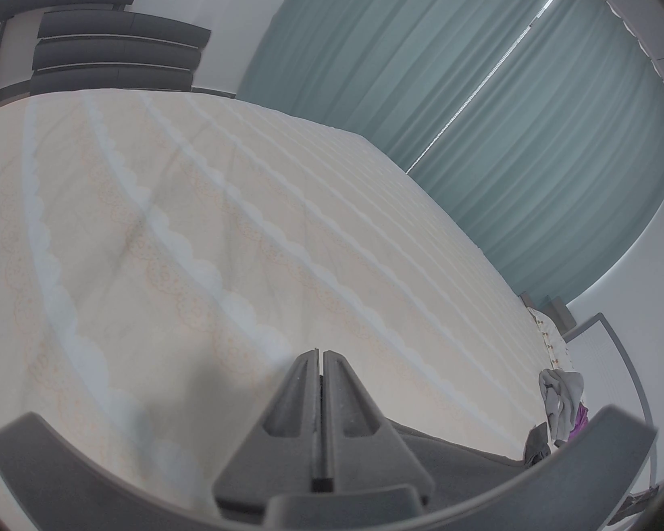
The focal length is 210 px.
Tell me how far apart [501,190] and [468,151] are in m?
0.323

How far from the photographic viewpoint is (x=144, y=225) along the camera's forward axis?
104 millimetres

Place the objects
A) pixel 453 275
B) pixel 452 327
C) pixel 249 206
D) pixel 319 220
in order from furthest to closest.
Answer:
pixel 453 275 > pixel 452 327 > pixel 319 220 > pixel 249 206

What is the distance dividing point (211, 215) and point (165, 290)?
2.77 inches

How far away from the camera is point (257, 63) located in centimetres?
121.3

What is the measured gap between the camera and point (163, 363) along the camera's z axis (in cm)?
7.5

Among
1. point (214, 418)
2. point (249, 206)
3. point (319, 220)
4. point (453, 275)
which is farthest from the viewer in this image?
point (453, 275)

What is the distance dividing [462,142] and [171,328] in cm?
151.6

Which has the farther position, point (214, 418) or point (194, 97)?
point (194, 97)

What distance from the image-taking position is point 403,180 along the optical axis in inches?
31.08

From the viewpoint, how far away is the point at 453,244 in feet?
1.897

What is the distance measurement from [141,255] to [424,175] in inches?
57.55

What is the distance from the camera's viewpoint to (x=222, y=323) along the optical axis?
10.5 cm

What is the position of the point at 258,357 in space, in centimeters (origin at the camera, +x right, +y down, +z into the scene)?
(-4.0, 5.1, 10.6)

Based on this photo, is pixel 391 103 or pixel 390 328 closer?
pixel 390 328

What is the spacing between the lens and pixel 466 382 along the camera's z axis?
0.205 m

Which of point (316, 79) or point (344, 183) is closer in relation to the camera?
point (344, 183)

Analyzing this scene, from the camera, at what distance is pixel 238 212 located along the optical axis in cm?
16.1

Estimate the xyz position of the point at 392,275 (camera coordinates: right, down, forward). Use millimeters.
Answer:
(71, 12, 243)

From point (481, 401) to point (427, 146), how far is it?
1.380m

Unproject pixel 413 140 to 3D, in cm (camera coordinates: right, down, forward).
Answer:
(53.4, -79.0, 115.7)

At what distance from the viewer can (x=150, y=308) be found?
0.084 metres

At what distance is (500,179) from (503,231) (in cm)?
35.3
